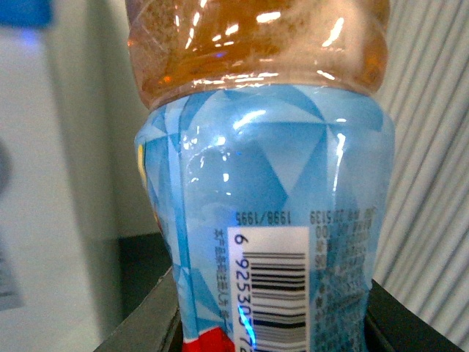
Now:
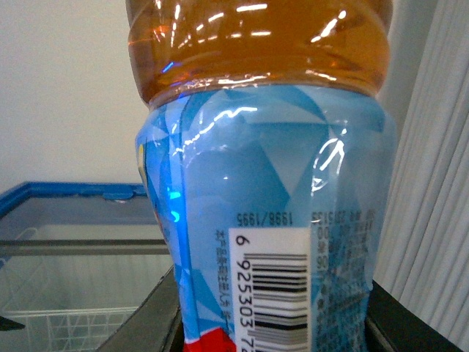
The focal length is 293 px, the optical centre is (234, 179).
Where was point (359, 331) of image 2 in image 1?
on the gripper
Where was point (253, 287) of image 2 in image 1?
moved
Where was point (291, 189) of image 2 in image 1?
moved
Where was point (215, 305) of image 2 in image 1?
moved
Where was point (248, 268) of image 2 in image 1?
moved
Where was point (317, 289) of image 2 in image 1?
moved
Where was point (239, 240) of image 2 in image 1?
moved
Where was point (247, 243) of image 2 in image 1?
moved
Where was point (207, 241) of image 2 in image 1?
moved
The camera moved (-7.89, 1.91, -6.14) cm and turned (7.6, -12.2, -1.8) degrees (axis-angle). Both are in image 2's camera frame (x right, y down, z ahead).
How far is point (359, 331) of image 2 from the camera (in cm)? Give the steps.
Match in image 1: it moves with the camera, so can't triangulate
Estimated depth ≈ 7.2 cm
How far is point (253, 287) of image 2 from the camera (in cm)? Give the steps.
Match in image 1: it moved, so can't triangulate
Estimated depth ≈ 5.9 cm
